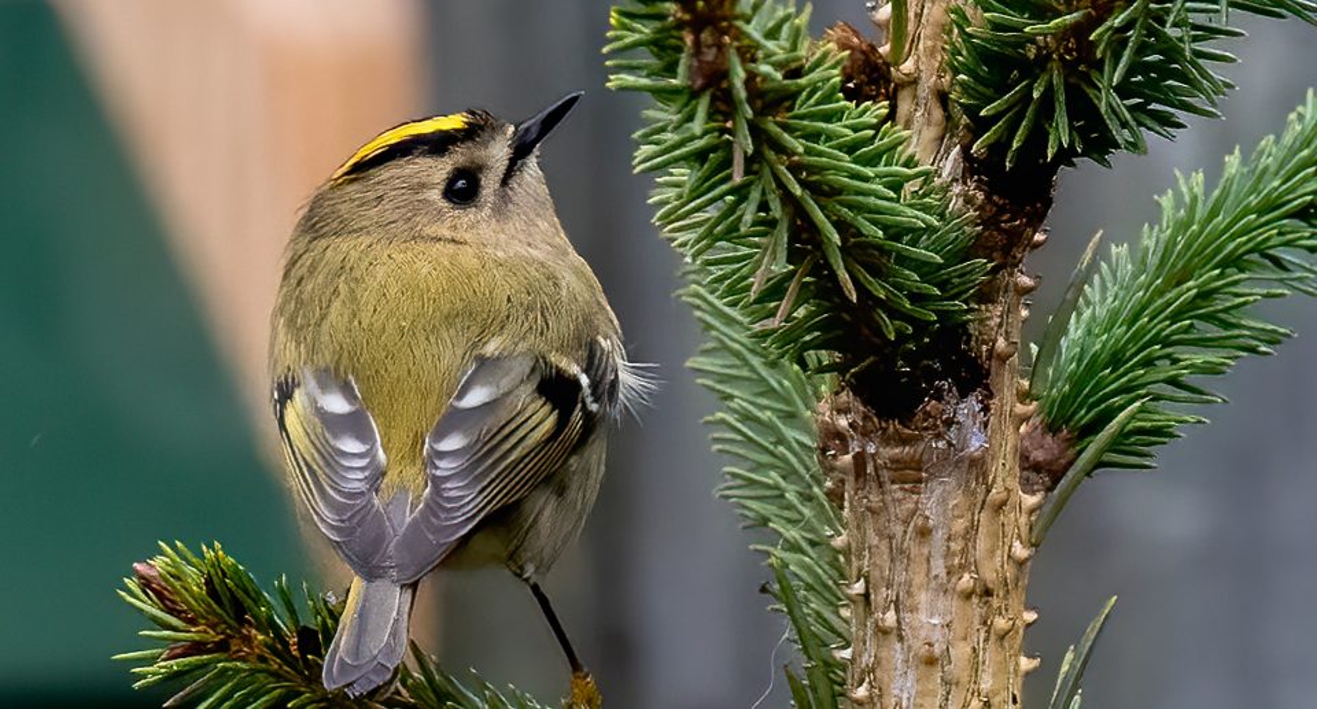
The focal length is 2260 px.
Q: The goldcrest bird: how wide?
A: The goldcrest bird is roughly 5.2cm across.
